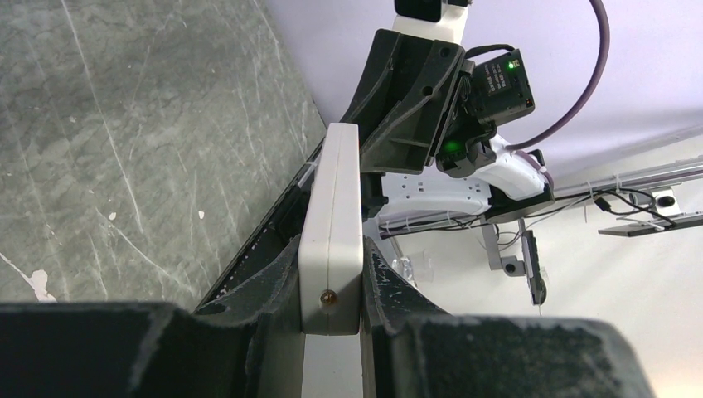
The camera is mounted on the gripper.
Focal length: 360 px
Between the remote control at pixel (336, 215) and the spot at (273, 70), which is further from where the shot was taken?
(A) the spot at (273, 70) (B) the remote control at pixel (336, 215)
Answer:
A
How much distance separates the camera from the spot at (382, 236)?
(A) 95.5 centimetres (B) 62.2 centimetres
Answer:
A
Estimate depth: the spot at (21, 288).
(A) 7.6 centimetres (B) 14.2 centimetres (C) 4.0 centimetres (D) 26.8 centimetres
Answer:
D
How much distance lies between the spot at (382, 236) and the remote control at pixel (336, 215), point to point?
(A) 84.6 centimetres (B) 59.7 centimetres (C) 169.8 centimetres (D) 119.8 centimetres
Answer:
A
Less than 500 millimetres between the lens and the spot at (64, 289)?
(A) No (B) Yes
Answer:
B
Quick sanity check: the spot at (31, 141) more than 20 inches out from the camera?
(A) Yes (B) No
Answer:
B
